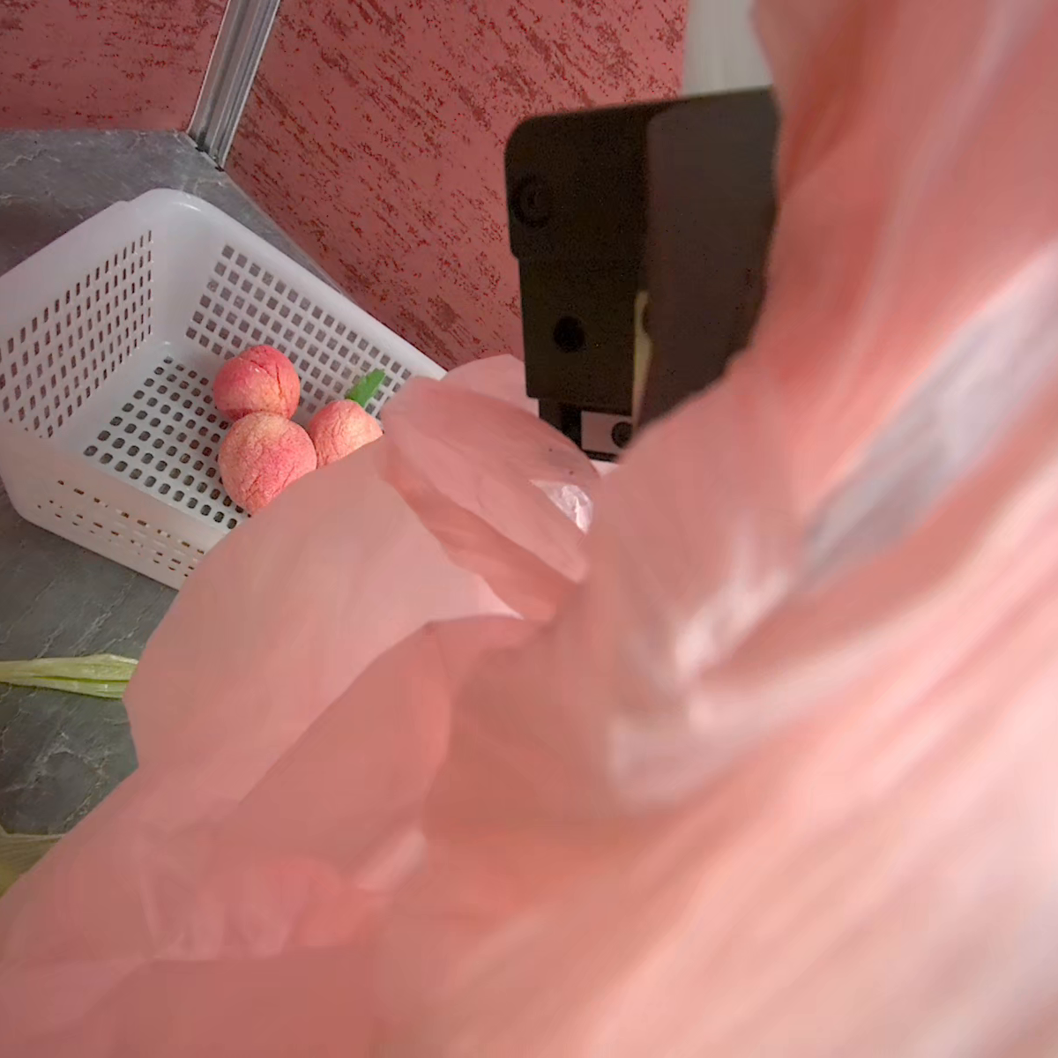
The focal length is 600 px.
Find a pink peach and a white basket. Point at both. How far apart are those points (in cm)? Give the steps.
Pink peach: pixel (268, 453), depth ≈ 40.3 cm
White basket: pixel (79, 358), depth ≈ 37.0 cm
Difference in the image plane ≈ 11.7 cm
Depth difference = 40.3 − 37.0 = 3.3 cm
Distance = √(difference in the image plane² + depth difference²) = √(11.7² + 3.3²) = 12.2 cm
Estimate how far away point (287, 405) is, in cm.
45.9
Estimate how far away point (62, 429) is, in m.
0.370
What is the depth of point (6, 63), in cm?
48.1
